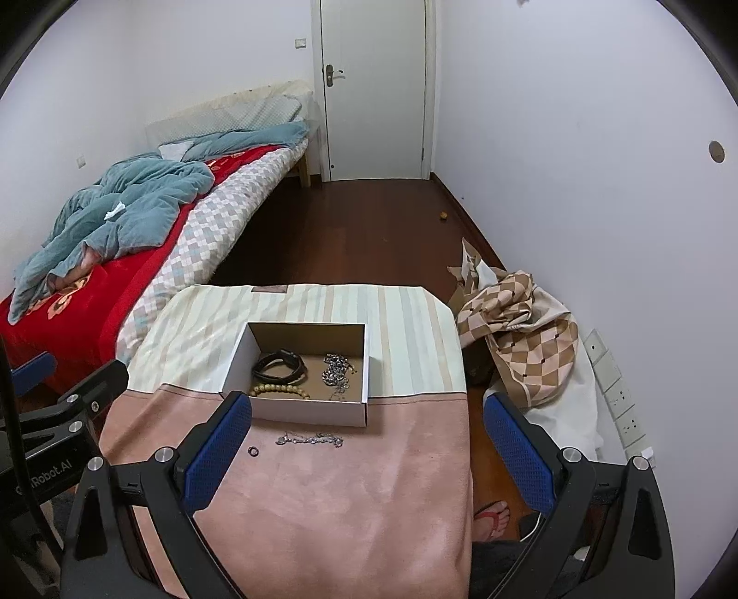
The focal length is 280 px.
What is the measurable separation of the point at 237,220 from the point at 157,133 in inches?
80.50

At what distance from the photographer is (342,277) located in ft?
4.250

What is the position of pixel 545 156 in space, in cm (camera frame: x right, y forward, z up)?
(62.6, 74.5, 55.1)

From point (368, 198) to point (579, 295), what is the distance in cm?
162.0

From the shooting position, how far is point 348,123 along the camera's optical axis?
189.5cm

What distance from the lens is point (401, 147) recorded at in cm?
206.5

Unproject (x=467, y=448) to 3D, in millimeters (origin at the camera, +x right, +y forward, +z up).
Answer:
(129, 323, -176)

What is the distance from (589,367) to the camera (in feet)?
2.043

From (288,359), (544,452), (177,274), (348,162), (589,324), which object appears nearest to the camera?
(544,452)

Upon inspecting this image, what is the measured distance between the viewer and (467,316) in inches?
30.71

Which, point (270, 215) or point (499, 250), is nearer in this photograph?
point (499, 250)

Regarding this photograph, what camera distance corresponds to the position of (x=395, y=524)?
25.6 centimetres

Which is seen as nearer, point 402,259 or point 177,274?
point 177,274

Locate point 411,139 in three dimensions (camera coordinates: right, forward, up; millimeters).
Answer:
(362, 2009, 1427)

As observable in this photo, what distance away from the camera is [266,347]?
42.3 cm

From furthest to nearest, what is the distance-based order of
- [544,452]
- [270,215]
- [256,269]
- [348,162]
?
[348,162], [270,215], [256,269], [544,452]

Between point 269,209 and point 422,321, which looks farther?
point 269,209

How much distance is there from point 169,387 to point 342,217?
156.6 centimetres

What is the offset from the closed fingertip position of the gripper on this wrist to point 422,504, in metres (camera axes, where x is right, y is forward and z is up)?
(0.063, 0.144, -0.187)

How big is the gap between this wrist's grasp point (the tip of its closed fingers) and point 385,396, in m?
0.265

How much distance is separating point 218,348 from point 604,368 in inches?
36.19

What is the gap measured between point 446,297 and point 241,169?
44.74 inches

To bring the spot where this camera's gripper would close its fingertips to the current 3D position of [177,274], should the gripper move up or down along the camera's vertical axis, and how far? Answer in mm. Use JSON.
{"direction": "up", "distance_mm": 131}

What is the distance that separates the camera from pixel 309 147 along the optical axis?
6.614ft

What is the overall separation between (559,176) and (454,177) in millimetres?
1158

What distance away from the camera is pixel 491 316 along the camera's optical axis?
72.3cm

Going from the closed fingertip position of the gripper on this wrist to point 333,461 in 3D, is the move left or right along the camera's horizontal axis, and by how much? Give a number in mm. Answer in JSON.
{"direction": "left", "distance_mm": 43}
